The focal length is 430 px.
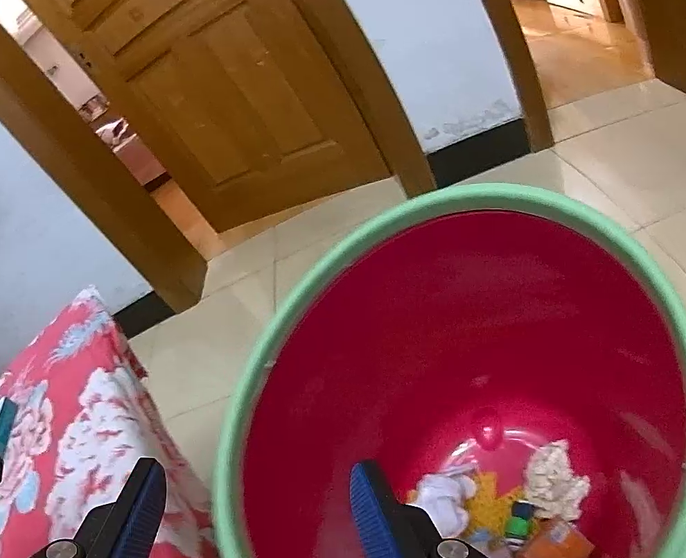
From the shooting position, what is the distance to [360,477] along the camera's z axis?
0.341ft

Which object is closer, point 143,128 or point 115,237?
point 115,237

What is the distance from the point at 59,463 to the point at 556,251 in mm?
342

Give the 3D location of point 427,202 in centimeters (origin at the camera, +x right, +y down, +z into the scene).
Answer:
(4.9, -4.5, 24.1)

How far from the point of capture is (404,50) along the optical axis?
1053mm

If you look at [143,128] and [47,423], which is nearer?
[47,423]

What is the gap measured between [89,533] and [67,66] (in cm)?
484.2

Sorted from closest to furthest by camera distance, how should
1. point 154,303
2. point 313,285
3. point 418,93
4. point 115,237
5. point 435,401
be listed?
point 313,285 → point 435,401 → point 418,93 → point 115,237 → point 154,303

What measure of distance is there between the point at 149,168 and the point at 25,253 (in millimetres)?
1597

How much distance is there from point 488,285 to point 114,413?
0.843 ft

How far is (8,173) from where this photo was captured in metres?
1.022

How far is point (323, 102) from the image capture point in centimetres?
133.2

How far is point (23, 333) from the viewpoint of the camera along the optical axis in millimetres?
1382

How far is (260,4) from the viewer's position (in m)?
1.108

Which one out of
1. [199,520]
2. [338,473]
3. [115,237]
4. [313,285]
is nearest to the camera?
[199,520]

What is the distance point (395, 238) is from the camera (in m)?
0.256

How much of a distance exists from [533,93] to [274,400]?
1.287 metres

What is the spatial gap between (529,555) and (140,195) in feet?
4.884

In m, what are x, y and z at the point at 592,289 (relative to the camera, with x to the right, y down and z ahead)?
(0.141, -0.001, 0.213)

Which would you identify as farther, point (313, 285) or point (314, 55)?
point (314, 55)

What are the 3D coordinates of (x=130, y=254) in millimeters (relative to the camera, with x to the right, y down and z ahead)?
(-690, -99, 1293)

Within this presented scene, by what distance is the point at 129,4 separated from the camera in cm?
109.9

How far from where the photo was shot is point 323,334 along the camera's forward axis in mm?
267
